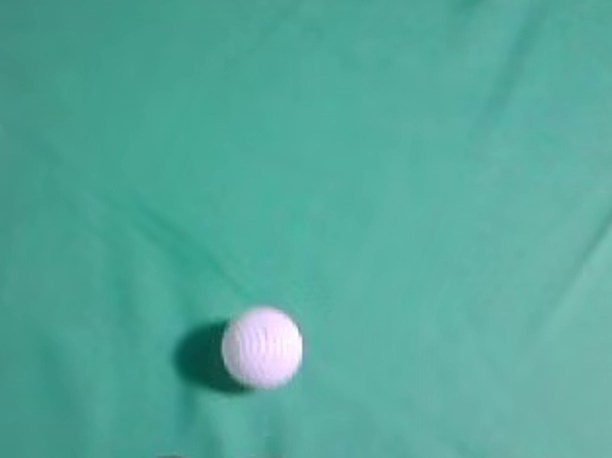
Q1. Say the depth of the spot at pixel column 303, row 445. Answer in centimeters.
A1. 48.9

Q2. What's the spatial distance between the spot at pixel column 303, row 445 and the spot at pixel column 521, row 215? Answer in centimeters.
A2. 17.5

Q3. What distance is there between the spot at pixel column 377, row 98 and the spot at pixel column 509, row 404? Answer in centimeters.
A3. 19.3

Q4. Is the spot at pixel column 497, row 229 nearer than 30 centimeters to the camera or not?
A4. Nope

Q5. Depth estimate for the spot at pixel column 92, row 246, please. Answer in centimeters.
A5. 53.1

